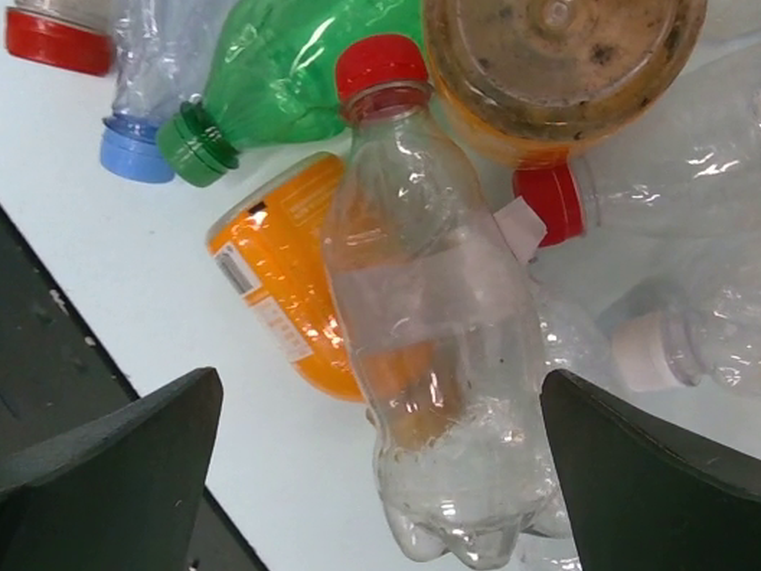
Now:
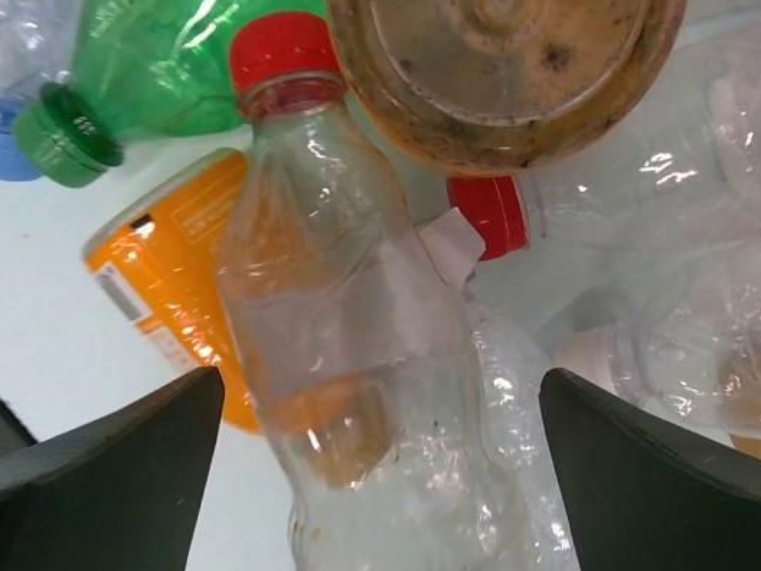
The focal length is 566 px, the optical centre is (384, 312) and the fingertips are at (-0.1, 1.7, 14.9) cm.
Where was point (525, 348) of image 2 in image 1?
[584, 330]
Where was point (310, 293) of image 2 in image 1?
[397, 260]
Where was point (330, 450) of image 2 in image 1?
[411, 395]
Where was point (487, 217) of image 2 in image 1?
[548, 204]
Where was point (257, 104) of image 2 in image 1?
[357, 109]
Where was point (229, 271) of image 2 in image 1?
[332, 242]
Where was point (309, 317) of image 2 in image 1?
[396, 281]
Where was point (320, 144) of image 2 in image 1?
[406, 142]
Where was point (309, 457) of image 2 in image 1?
[392, 400]
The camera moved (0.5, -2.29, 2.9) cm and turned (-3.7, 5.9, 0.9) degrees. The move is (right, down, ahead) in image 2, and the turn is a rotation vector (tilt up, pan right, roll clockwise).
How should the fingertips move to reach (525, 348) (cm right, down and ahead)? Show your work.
Match in image 1: (584, 330)
Lens distortion: small
Corrected for the turn = (584, 330) rotated by (3.7, -5.9, -0.9) degrees = (521, 291)
Disparity in y = 291 - 348 = -57 px
Pixels from centre = 291 - 312 = -21 px
Depth = (focal length * move down - pixels from centre * move ahead) / disparity = (566 * (-2.29) - (-21) * 2.9) / (-57) = (-1296.14 - (-60.9)) / (-57) = -1235.24 / (-57) = 21.7 cm
Right of the camera = (x - centre x) * depth / focal length = (525 - 384) * 21.7 / 566 = 5.4 cm
Down from the camera = (y - centre y) * depth / focal length = (348 - 312) * 21.7 / 566 = 1.4 cm
Offset = (right, down, depth) - fingertips = (5.4, 1.4, 21.7) - (-0.1, 1.7, 14.9) = (5.5, -0.3, 6.8) cm
Would closing now pinch that exact spot? no
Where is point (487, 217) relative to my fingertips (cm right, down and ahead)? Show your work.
Match in image 1: (548, 204)
Lens distortion: small
Corrected for the turn = (548, 204) rotated by (3.7, -5.9, -0.9) degrees = (486, 167)
Disparity in y = 167 - 217 = -50 px
Pixels from centre = 167 - 312 = -145 px
Depth = (focal length * move down - pixels from centre * move ahead) / disparity = (566 * (-2.29) - (-145) * 2.9) / (-50) = (-1296.14 - (-420.5)) / (-50) = -875.64 / (-50) = 17.5 cm
Right of the camera = (x - centre x) * depth / focal length = (487 - 384) * 17.5 / 566 = 3.2 cm
Down from the camera = (y - centre y) * depth / focal length = (217 - 312) * 17.5 / 566 = -2.9 cm
Offset = (right, down, depth) - fingertips = (3.2, -2.9, 17.5) - (-0.1, 1.7, 14.9) = (3.3, -4.6, 2.6) cm
Would closing now pinch that exact spot? no
